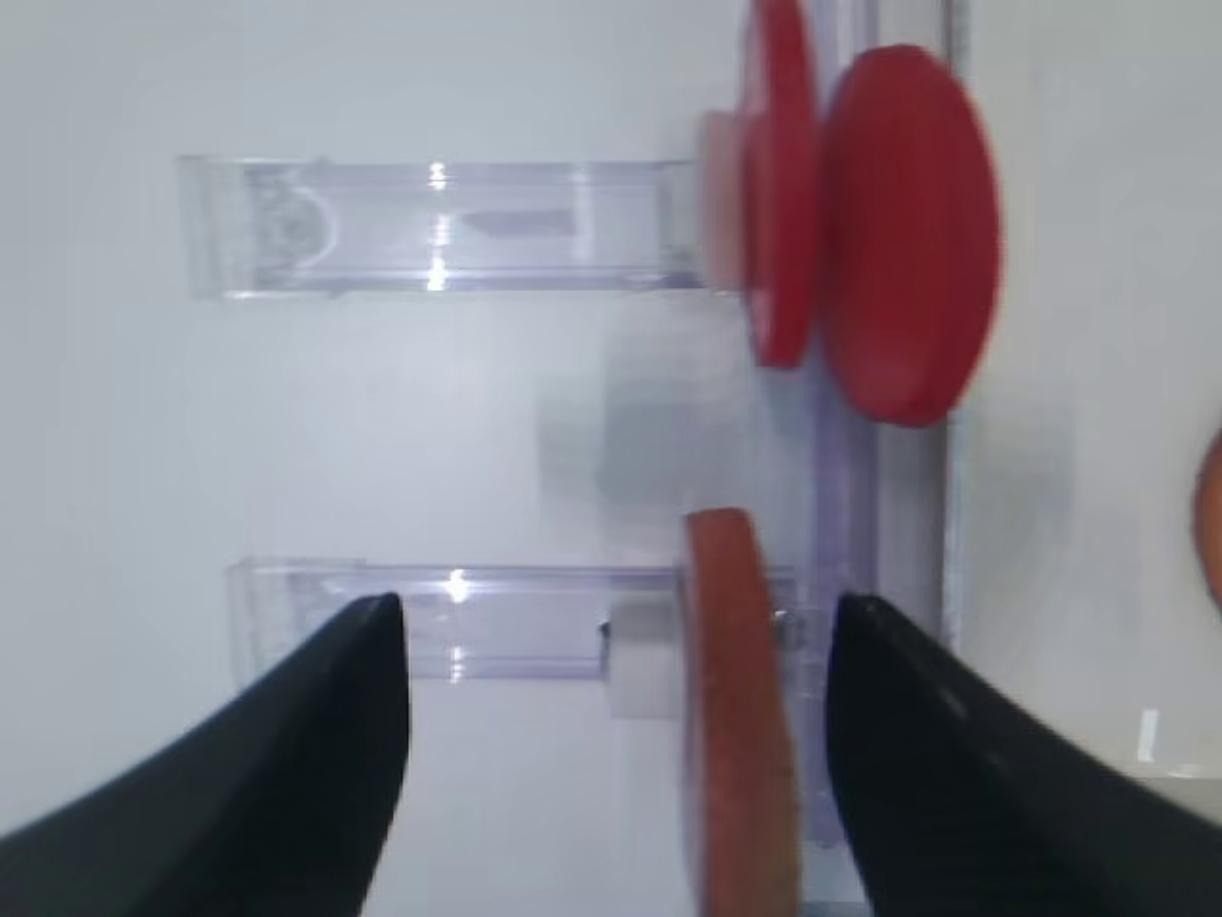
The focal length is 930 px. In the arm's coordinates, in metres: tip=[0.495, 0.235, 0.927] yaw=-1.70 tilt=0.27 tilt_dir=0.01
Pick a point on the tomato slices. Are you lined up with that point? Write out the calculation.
Tomato slices: pixel (879, 230)
Going straight down, the gripper lands at: (632, 462)
Gap right in the image ≈ 0.052 m
Gap up in the image ≈ 0.058 m
Image right, in the arm's axes = (cos(yaw), sin(yaw)) = (cos(-1.70), sin(-1.70)) = (-0.129, -0.992)
Image up, in the arm's axes = (-sin(yaw), cos(yaw)) = (0.992, -0.129)
Move = gap right × image right + gap up × image up = 0.052 × (-0.129, -0.992) + 0.058 × (0.992, -0.129) = (0.051, -0.059) m
New position = tip + move = (0.495, 0.235) + (0.051, -0.059) = (0.546, 0.176) m
Length of the move = √(0.051² + (-0.059)²) = 0.078 m
Lined up (within 0.02 m)? 0.078 ≥ 0.02, so no
